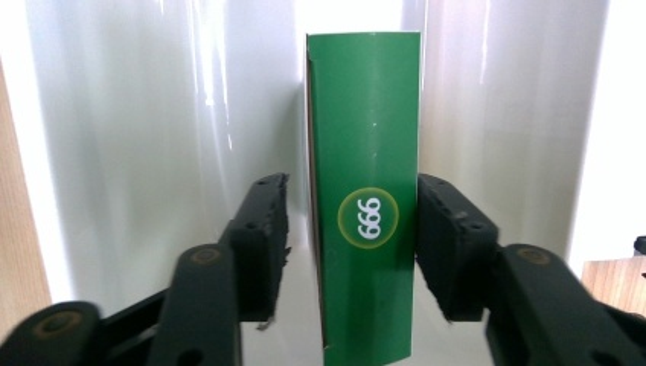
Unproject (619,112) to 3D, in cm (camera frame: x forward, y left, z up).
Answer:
(21.0, -19.0, 4.5)

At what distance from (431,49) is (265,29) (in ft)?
0.35

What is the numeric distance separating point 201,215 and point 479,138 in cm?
20.0

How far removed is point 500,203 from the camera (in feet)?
0.80

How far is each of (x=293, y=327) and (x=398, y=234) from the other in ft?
0.64

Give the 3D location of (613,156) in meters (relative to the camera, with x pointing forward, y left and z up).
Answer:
(0.216, -0.191, 0.017)

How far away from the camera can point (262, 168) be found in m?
0.23

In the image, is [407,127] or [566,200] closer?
[407,127]

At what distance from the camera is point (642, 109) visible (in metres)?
0.21

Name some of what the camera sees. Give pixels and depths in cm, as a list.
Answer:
- carton (366, 191): 9.0 cm

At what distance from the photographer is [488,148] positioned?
232 millimetres

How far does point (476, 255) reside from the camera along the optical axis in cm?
7.4

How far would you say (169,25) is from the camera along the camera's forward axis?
0.20 metres

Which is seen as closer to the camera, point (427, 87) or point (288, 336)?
point (427, 87)

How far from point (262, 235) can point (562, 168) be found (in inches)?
9.51

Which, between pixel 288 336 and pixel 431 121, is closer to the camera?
pixel 431 121

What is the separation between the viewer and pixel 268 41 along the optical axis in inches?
8.26

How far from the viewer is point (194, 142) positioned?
21.8cm
